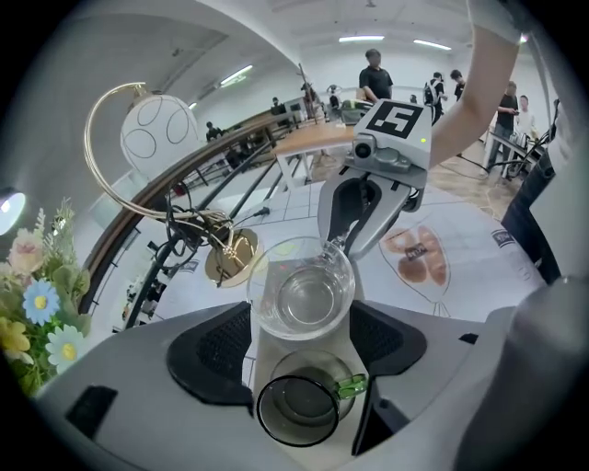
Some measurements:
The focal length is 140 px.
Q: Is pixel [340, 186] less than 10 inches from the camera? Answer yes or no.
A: yes
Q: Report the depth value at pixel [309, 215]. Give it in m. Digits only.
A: 0.34
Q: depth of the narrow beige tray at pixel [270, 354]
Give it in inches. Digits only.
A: 5
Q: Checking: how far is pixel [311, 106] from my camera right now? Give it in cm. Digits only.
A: 204
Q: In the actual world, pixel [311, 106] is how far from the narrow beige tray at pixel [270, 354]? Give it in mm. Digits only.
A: 3154
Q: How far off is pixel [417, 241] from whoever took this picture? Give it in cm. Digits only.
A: 22
